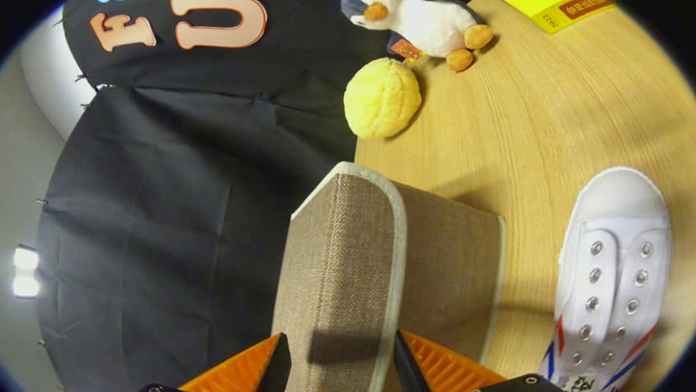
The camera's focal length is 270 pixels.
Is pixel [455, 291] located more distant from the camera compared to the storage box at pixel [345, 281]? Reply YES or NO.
YES.

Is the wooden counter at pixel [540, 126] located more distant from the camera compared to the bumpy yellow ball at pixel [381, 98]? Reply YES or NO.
NO.

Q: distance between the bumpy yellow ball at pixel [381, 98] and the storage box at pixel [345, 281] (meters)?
Around 0.408 meters.

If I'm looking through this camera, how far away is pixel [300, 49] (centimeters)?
74.2 centimeters.

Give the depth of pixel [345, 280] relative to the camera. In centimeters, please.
14.0 centimeters from the camera.

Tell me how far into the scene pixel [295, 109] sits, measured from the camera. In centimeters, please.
The depth is 104.1 centimeters.

